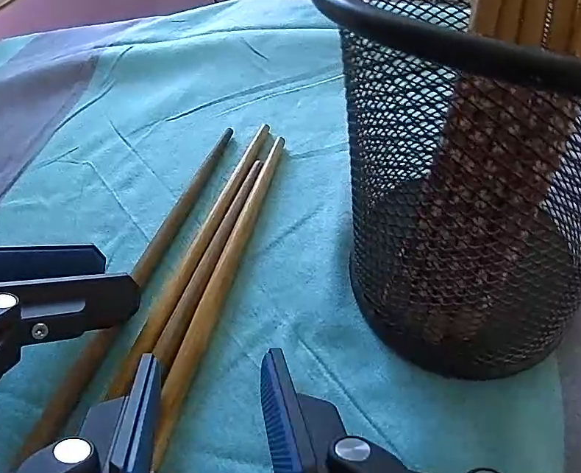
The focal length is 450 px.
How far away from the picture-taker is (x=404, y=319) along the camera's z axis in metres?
0.117

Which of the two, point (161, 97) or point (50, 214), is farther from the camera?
point (161, 97)

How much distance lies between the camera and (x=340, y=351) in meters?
0.125

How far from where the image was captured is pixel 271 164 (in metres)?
0.173

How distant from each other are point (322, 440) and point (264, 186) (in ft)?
0.341

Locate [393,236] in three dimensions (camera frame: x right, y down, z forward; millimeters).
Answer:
(24, 0, 104)

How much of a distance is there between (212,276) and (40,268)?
0.185ft

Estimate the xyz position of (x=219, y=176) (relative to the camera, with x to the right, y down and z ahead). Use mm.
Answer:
(-28, -24, 177)

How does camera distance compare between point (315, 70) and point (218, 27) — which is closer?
point (315, 70)

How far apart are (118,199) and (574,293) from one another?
0.540ft

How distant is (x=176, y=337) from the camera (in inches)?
5.03

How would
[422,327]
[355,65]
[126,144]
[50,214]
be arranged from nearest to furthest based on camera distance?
1. [355,65]
2. [422,327]
3. [50,214]
4. [126,144]

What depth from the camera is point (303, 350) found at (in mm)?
126

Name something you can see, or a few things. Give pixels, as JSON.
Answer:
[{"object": "black mesh cup", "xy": [483, 203]}]

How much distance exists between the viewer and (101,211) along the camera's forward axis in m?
0.171

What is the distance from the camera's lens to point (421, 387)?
0.116 meters

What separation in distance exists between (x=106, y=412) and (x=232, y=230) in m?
0.082

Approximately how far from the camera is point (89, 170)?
192 mm
